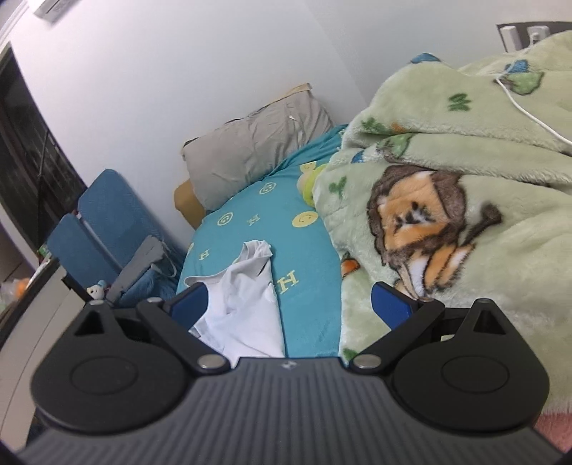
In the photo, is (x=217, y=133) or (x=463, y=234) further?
(x=217, y=133)

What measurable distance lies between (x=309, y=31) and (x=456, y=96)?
45.69 inches

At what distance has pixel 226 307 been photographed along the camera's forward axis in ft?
1.668

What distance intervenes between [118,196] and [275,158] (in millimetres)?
885

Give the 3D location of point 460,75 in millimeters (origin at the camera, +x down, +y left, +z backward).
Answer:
(-203, -236, -273)

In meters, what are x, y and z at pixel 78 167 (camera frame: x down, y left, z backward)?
(-0.309, 1.217, -1.138)

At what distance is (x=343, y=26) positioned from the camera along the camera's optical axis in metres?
0.927

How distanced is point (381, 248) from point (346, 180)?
0.129m

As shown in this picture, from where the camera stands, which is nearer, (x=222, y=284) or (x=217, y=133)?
(x=222, y=284)

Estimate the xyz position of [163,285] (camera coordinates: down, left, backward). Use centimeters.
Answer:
(27.6, 55.1, -103.6)

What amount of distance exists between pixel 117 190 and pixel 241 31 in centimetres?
104.1

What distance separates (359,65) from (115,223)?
149.8 cm

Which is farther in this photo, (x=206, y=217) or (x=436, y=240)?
(x=206, y=217)

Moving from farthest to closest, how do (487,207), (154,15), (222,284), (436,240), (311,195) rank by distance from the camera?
(154,15) → (311,195) → (222,284) → (436,240) → (487,207)

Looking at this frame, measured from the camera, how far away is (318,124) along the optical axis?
3.433 feet

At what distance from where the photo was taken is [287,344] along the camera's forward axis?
0.375 meters

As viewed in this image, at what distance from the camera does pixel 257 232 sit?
0.755 metres

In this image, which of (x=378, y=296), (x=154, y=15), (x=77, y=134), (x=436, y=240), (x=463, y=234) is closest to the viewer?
(x=378, y=296)

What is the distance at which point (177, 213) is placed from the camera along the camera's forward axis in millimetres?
1341

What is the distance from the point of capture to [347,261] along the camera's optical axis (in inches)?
16.77

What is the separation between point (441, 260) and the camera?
0.219m

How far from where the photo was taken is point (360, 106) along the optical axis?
1.284m

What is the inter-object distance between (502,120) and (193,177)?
3.790ft
